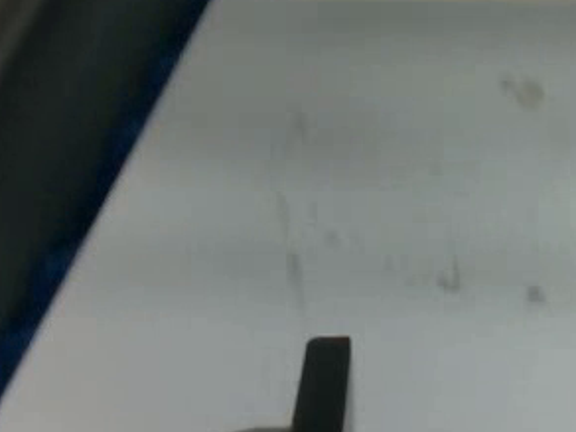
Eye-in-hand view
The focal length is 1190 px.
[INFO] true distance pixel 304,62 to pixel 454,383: 0.159 metres
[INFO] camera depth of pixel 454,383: 0.446 metres
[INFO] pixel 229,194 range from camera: 0.498 metres
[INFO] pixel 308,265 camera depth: 0.477 metres
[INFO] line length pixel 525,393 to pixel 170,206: 0.166 metres
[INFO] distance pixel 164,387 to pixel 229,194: 0.083 metres
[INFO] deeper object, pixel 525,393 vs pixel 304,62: pixel 304,62
